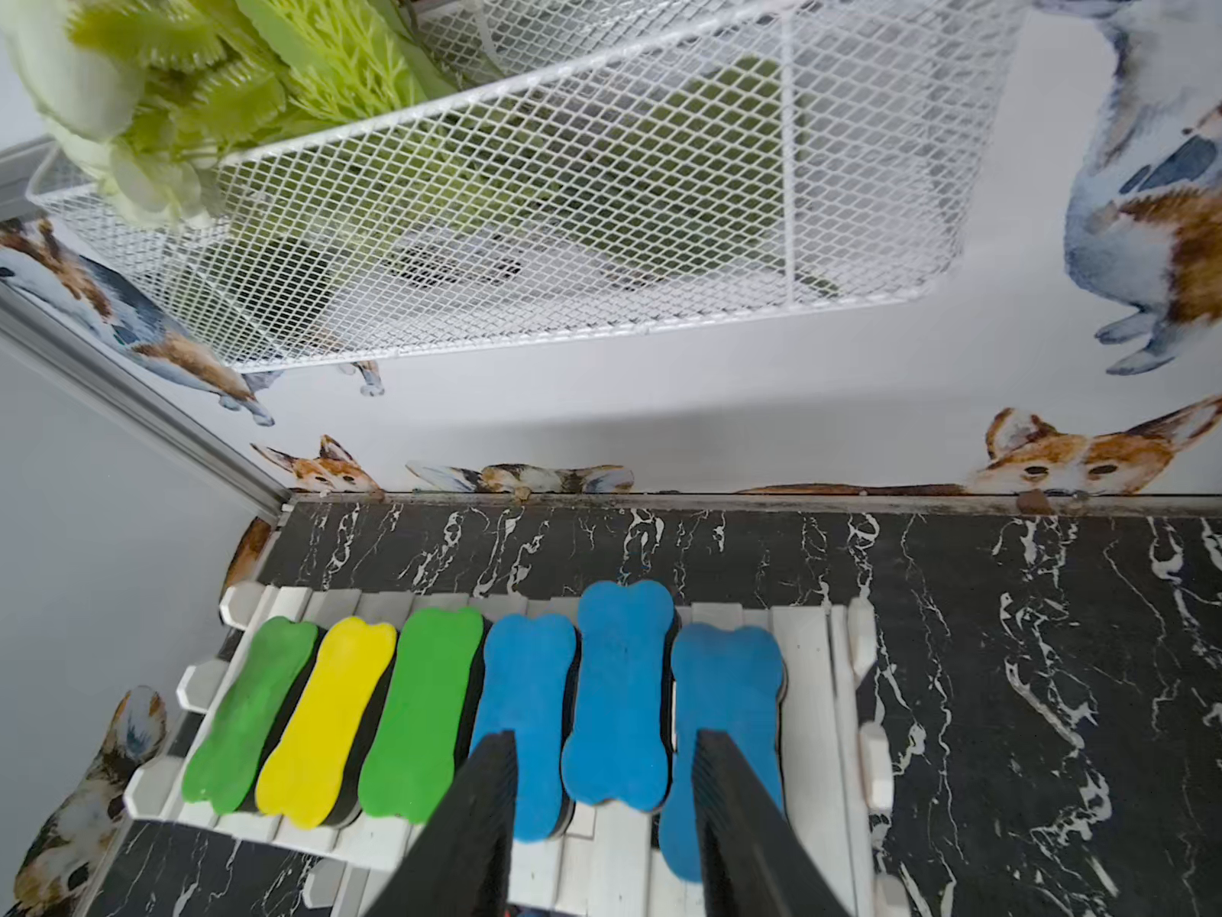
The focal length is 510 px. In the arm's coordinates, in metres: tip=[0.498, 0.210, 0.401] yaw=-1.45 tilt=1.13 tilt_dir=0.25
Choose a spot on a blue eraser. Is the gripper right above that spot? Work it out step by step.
Blue eraser: pixel (619, 691)
Where the gripper would land: (682, 811)
Gap right in the picture ≈ -0.019 m
Gap up in the picture ≈ 0.033 m
Picture right, in the arm's axes = (cos(yaw), sin(yaw)) = (cos(-1.45), sin(-1.45)) = (0.121, -0.993)
Picture up, in the arm's axes = (-sin(yaw), cos(yaw)) = (0.993, 0.121)
Move = gap right × picture right + gap up × picture up = -0.019 × (0.121, -0.993) + 0.033 × (0.993, 0.121) = (0.030, 0.023) m
New position = tip + move = (0.498, 0.210) + (0.030, 0.023) = (0.528, 0.233) m
Distance to move = √(0.030² + 0.023²) = 0.038 m
Lined up (within 0.02 m)? 0.038 ≥ 0.02, so no
